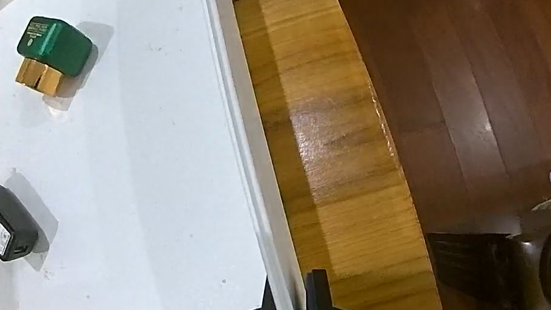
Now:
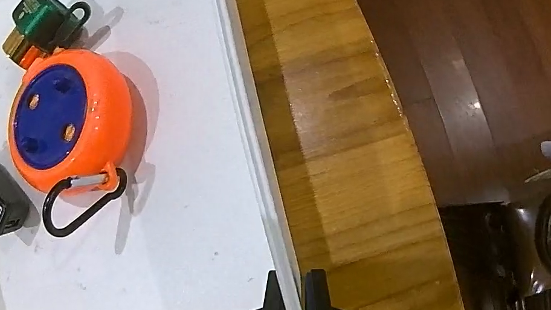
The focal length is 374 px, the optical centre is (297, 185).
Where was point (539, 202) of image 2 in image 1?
[544, 236]
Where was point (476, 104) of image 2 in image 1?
[487, 128]
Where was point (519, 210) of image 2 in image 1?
[525, 243]
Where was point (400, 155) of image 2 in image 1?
[394, 207]
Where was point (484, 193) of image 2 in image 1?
[494, 220]
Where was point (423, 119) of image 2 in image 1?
[434, 143]
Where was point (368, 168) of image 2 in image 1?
[361, 221]
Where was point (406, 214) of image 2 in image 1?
[398, 267]
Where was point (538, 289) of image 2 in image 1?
out of view
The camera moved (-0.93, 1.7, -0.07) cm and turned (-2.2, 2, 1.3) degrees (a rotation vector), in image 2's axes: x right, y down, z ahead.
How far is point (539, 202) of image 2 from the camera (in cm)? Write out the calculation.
Match in image 1: (544, 236)
Lens distortion: too large to triangulate
Estimated depth ≈ 35.6 cm
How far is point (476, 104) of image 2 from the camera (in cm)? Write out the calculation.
Match in image 1: (487, 128)
Lens distortion: too large to triangulate
Estimated depth ≈ 82.2 cm
